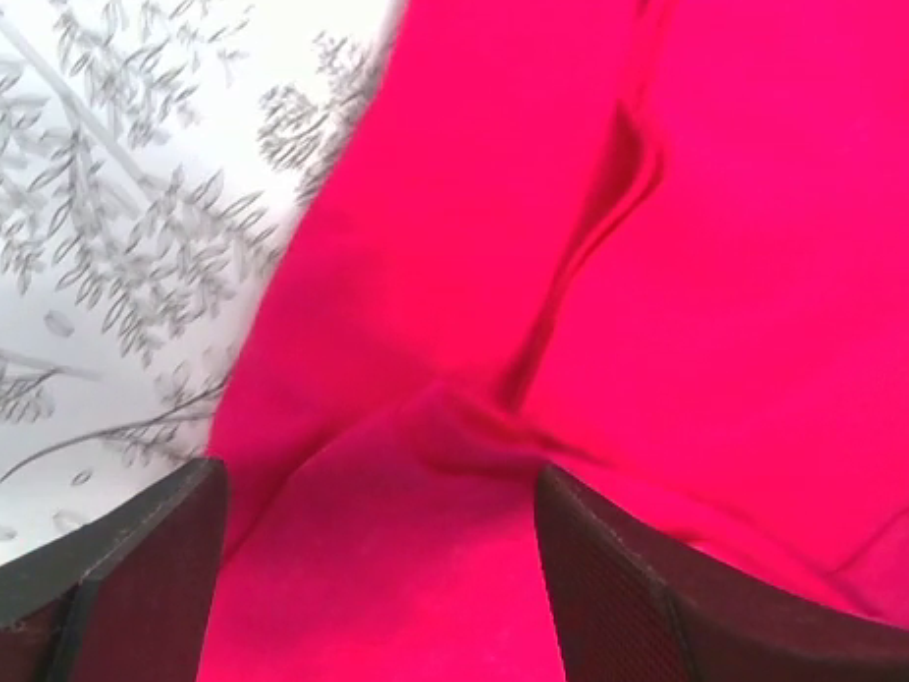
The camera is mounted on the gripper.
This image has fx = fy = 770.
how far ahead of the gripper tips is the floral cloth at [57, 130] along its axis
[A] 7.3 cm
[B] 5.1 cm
B

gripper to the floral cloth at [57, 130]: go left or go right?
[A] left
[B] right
A

